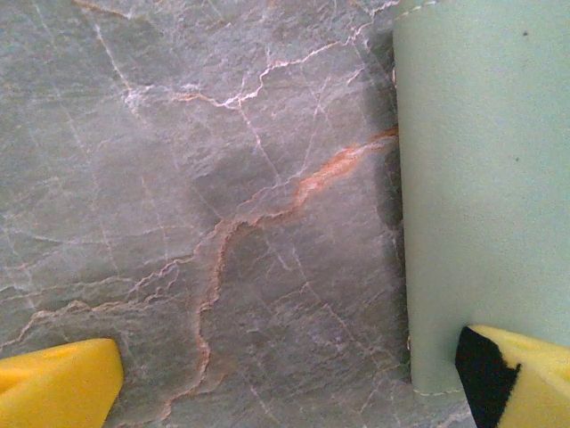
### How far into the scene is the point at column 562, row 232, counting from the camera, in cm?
8.6 centimeters

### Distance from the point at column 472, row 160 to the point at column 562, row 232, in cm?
3.1 centimeters

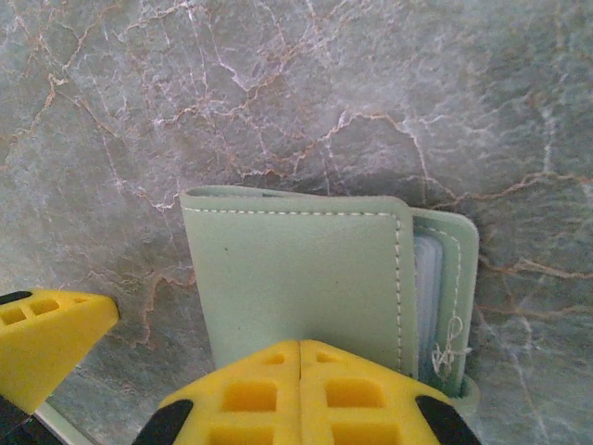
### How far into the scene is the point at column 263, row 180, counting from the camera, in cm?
10.8 centimeters

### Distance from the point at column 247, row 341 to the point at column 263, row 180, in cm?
4.8 centimeters

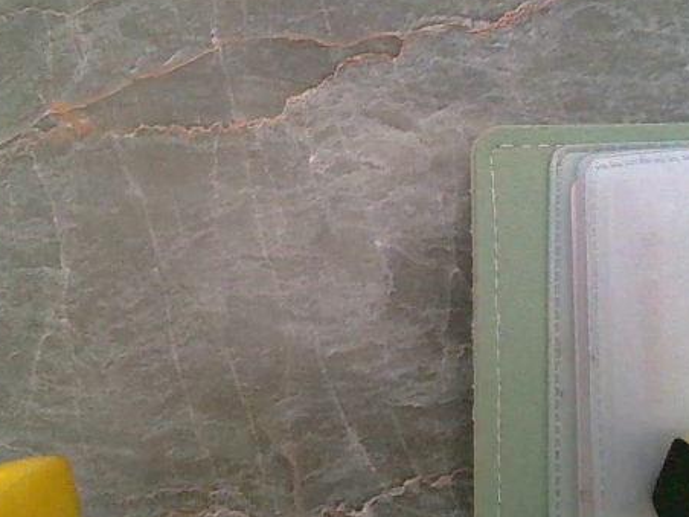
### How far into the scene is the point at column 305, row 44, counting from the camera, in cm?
11.6 centimeters

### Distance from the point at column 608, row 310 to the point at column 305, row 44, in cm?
7.4 centimeters

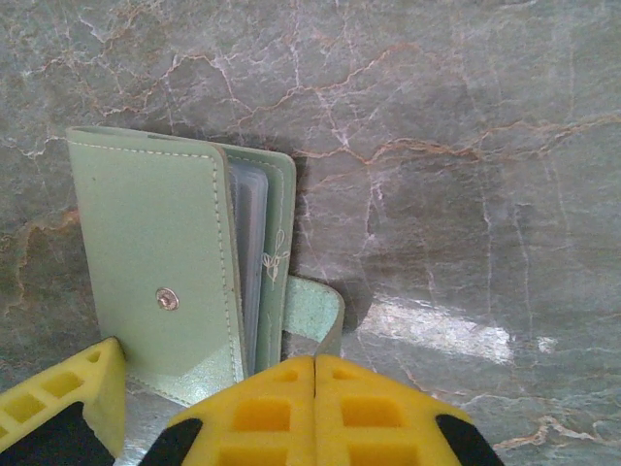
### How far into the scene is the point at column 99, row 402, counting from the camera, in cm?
12.3 centimeters

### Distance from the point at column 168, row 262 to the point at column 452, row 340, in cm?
9.5 centimeters

